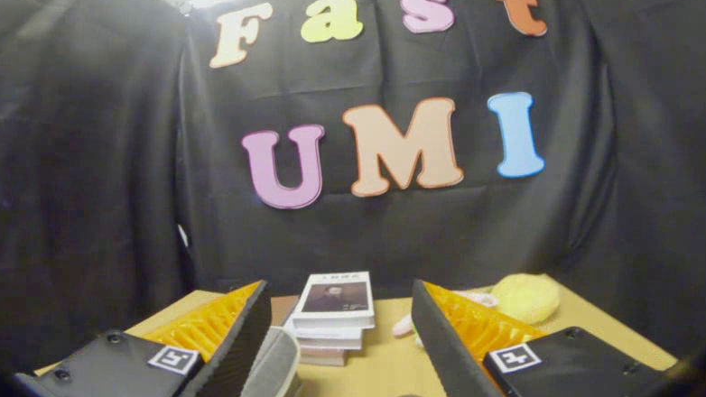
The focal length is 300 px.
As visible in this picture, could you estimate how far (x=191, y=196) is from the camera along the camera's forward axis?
1041 mm

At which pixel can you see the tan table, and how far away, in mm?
[353,385], 450 mm

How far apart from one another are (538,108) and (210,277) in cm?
144.3

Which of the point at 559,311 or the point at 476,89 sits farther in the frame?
the point at 476,89

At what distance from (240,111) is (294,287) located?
2.609ft

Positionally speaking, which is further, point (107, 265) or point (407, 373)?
point (107, 265)

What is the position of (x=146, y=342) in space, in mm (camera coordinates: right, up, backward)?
(-71, -60, -72)

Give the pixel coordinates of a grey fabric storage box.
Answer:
(267, 394)

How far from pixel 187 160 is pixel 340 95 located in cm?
66.1

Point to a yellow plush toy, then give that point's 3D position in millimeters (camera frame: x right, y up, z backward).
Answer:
(526, 297), at (383, -263, -545)

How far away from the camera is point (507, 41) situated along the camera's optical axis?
81.8cm

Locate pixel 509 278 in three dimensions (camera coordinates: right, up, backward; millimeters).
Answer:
(387, -237, -643)

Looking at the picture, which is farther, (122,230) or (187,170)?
(187,170)

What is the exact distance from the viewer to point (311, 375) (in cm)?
48.7

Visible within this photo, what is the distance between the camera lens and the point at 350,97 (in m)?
0.952

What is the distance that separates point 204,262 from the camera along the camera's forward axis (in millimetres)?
1069

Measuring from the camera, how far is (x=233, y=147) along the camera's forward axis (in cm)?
104.8

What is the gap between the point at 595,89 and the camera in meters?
0.725

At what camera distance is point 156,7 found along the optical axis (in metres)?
0.812

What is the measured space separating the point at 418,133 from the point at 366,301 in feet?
2.038
